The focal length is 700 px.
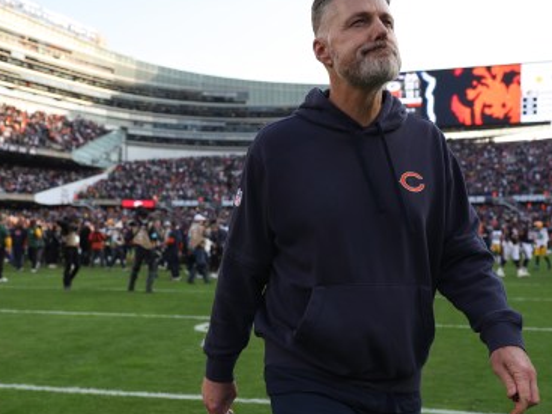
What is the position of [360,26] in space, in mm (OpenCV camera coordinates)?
(269, -576, 2261)

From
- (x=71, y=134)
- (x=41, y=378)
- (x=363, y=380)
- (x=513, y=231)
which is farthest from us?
(x=71, y=134)

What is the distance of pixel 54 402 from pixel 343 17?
4472 millimetres

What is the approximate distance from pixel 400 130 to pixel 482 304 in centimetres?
63

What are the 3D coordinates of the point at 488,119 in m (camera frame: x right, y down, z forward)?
(15.09, -6.19, 50.07)

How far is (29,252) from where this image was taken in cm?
2487

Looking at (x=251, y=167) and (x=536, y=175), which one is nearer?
(x=251, y=167)

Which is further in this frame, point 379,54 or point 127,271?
point 127,271

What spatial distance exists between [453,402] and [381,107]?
4021mm

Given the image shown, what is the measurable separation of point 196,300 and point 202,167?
62.8 metres

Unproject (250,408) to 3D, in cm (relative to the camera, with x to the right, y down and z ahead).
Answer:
(-20, 160, 547)

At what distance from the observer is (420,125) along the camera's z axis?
245cm

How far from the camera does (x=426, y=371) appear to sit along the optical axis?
6.88 metres

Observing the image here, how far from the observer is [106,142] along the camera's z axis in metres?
75.9

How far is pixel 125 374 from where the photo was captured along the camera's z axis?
22.0 feet

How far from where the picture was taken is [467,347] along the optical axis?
838cm

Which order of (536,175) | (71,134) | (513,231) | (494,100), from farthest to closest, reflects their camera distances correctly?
(71,134)
(536,175)
(494,100)
(513,231)

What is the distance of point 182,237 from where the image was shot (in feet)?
72.0

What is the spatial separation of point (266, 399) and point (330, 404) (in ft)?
12.7

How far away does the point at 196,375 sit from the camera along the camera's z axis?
6698mm

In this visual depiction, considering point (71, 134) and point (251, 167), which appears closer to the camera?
point (251, 167)

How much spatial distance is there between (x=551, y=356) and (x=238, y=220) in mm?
6566

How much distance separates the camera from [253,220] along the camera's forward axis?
2.27m
